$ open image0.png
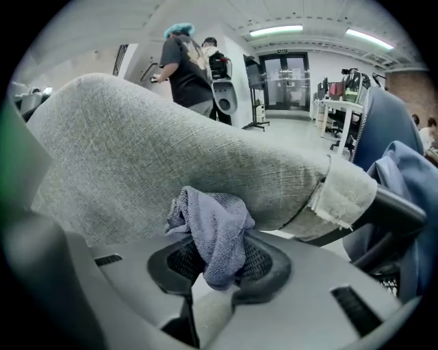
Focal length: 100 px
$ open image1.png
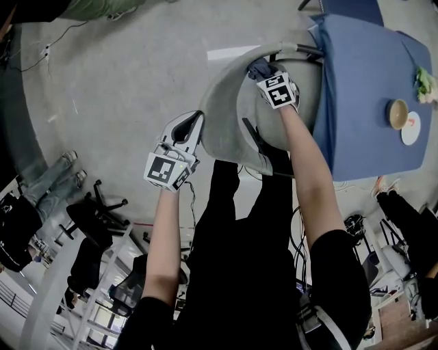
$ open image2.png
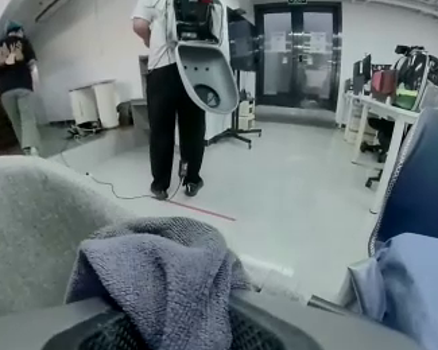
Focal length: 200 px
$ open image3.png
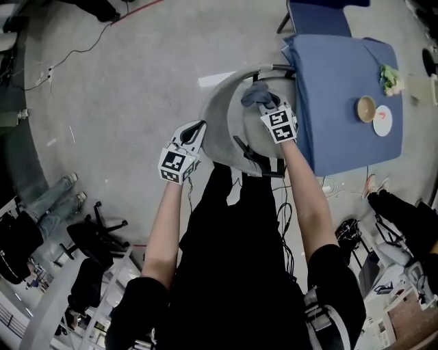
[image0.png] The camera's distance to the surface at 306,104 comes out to 2.80 m.
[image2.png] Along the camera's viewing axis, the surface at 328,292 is 0.86 m out.
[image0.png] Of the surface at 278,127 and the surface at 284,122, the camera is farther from the surface at 284,122.
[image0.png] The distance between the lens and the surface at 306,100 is 2.73 m.
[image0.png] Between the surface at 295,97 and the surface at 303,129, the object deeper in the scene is the surface at 295,97.
